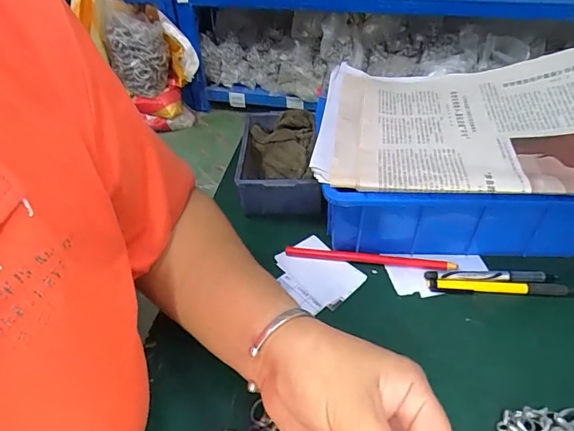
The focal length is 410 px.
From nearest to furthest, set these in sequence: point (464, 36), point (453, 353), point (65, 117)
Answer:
point (65, 117) → point (453, 353) → point (464, 36)

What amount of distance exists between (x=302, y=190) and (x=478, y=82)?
23.4 cm

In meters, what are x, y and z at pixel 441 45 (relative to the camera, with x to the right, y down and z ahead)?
(0.855, -0.939, 2.274)

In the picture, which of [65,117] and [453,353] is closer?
[65,117]

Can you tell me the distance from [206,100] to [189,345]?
2.328m

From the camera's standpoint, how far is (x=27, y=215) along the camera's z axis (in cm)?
17.4

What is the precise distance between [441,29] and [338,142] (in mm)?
2120

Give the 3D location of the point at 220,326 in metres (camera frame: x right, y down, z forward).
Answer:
(-0.042, 0.071, 0.263)

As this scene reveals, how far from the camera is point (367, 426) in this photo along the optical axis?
0.616ft

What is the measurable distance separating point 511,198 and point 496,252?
0.281ft

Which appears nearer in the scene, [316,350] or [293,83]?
[316,350]

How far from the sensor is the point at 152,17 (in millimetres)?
2350

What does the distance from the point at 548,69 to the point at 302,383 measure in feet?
1.344

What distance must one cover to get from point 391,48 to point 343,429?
271.3 centimetres

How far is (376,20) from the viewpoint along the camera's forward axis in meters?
2.496

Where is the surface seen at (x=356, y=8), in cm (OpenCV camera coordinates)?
(38.8, -115.7, 230.2)

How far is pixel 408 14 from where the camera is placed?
2267mm

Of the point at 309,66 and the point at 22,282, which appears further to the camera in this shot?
the point at 309,66

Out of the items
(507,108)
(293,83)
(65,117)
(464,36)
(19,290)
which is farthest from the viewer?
(293,83)

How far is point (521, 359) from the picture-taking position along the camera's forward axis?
1.097 feet

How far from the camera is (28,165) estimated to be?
17.3 cm

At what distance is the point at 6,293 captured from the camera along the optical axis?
0.553ft

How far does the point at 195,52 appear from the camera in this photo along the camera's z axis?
7.976 feet
